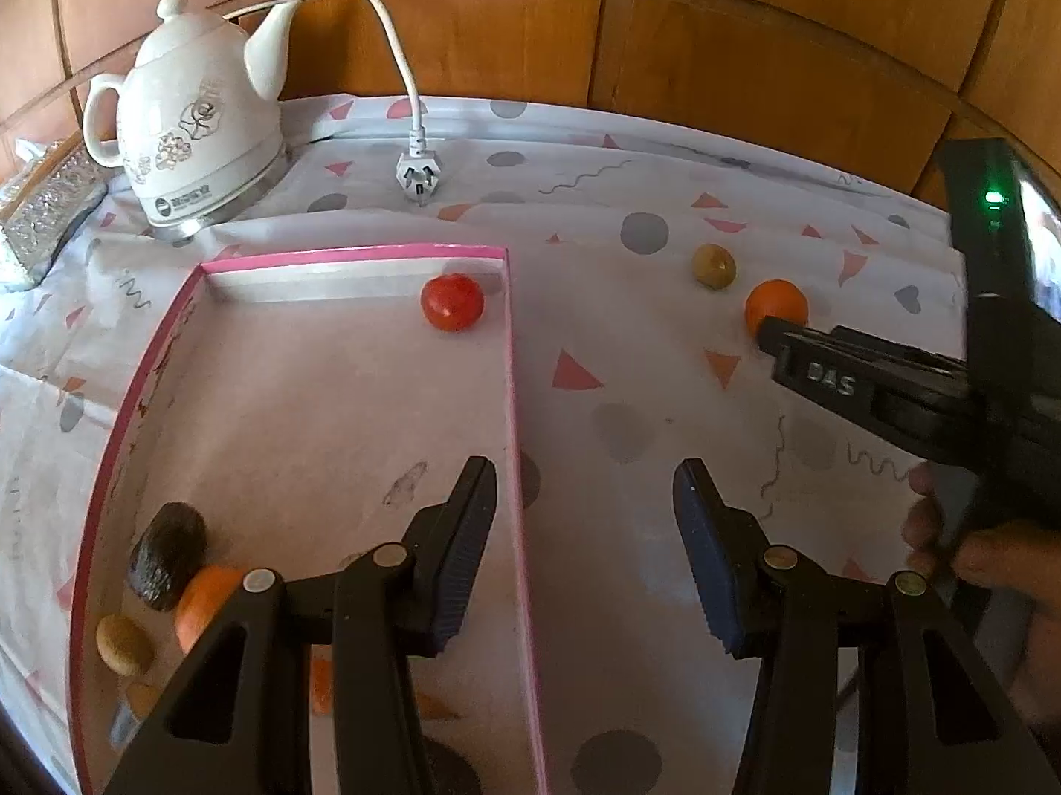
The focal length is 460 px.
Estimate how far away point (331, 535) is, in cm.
14.4
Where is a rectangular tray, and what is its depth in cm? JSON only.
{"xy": [295, 397], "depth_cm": 17.8}
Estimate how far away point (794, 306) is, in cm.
23.2
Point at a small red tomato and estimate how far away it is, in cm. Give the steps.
Location: (452, 300)
Endpoints: (423, 312), (482, 292)
Size in the image = √((482 − 423)² + (312 − 292)²) = 62 px
True size ≈ 2.9 cm
Distance = focal length × true size ÷ size in the image = 460 × 2.9 ÷ 62 = 21.5 cm
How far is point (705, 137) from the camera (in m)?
0.374
